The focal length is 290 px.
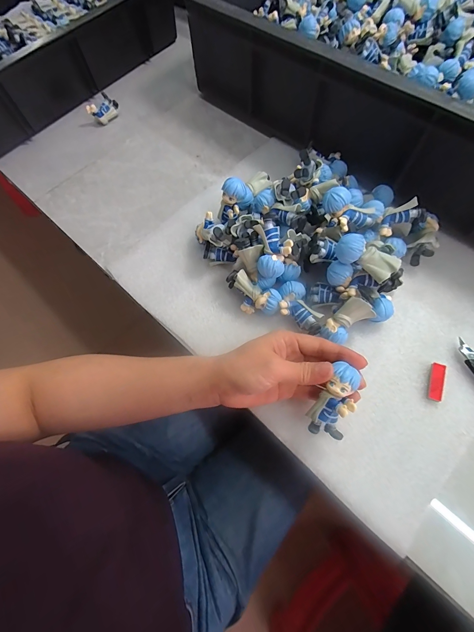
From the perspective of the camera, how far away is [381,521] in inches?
9.50

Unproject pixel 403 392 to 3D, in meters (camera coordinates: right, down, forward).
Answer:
(0.165, 0.075, 0.283)

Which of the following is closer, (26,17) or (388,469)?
(388,469)

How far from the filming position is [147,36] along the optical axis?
50.1cm

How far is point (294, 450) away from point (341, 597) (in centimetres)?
69.9

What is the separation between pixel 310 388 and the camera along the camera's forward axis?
274mm

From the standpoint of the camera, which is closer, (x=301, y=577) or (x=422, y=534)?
(x=422, y=534)

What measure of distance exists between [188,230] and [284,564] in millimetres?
1015

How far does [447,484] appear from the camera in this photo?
0.255 metres

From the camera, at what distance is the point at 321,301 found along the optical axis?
0.308 metres

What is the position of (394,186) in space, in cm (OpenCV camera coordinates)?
(19.5, -16.0, 35.5)

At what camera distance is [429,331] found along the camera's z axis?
307 mm

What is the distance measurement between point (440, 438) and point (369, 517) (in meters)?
0.099

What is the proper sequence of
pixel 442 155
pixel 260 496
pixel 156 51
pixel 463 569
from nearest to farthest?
pixel 463 569, pixel 442 155, pixel 260 496, pixel 156 51

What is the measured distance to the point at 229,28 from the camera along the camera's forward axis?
36.7 centimetres

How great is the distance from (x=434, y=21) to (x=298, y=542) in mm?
1221

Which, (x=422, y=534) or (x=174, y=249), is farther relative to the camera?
(x=174, y=249)

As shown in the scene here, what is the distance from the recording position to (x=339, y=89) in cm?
32.9

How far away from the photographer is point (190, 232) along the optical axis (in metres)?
0.366

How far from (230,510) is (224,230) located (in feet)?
1.188

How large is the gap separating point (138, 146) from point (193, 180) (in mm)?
115

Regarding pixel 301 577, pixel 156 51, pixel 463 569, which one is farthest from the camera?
pixel 301 577

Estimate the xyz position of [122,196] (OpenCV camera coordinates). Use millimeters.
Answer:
(-160, -167, 401)
